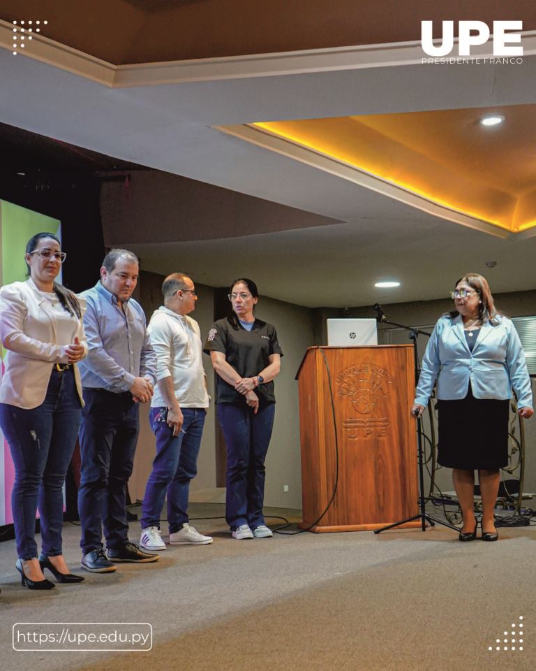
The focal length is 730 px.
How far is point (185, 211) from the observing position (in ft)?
19.3

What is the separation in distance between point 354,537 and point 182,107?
2.47m

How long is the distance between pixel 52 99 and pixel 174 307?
125 centimetres

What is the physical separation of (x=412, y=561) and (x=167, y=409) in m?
1.40

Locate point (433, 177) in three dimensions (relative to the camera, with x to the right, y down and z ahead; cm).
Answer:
(120, -115, 534)

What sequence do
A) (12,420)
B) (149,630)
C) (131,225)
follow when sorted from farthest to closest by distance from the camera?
(131,225), (12,420), (149,630)

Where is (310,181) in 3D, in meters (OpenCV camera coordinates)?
(0.27, -0.95, 4.54)

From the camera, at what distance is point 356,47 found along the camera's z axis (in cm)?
300

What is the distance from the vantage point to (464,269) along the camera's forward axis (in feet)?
23.8

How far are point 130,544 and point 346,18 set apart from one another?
247cm

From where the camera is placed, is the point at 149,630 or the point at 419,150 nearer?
the point at 149,630

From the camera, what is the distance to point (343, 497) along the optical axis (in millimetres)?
4438

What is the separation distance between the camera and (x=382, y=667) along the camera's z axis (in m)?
1.84

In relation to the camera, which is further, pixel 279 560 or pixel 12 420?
pixel 279 560

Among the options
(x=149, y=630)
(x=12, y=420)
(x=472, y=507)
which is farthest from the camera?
(x=472, y=507)

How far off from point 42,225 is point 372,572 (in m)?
3.27

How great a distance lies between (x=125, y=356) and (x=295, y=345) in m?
6.01

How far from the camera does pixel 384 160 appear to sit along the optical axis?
16.0 ft

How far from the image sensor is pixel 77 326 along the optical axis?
298cm

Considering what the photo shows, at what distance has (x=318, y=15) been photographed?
9.62 feet

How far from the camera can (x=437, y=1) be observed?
2896 millimetres

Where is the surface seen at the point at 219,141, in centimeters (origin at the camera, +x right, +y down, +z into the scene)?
(-26, -103, 389)

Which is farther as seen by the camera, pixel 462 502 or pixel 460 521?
pixel 460 521
